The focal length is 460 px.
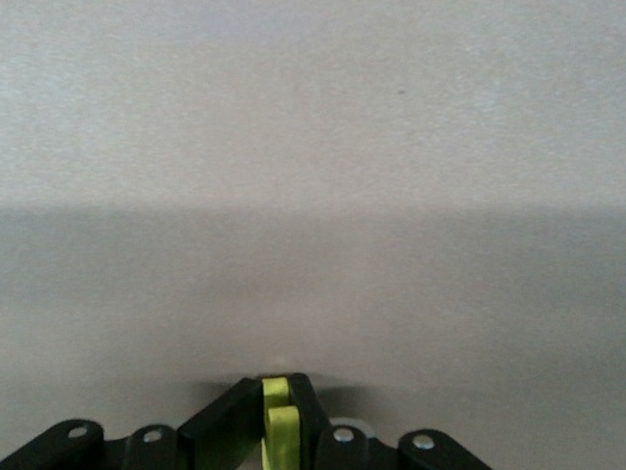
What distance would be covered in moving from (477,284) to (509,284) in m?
0.010

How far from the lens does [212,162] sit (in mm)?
143

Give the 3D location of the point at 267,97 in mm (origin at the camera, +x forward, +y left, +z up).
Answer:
(141, 14, 42)

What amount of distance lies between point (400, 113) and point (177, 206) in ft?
0.246

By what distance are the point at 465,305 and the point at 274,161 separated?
76 mm

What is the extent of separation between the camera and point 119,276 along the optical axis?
149 millimetres

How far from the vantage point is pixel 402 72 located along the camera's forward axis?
0.140 m

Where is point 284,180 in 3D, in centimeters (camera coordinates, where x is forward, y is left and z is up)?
(14.4, 0.9, 1.7)

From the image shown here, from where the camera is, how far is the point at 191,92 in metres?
0.141

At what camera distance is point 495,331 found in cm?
15.1

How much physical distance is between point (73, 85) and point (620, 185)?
0.172 meters

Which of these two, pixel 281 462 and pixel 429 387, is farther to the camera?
pixel 429 387

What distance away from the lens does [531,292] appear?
0.149 metres

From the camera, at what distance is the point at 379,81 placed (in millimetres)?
140

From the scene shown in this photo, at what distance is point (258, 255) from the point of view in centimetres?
14.7

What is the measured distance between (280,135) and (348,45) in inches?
1.31

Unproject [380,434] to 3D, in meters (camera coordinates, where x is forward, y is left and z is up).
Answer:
(0.156, -0.023, -0.068)

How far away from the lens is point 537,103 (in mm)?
141

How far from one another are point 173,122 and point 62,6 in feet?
0.155

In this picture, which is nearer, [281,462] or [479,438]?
[281,462]
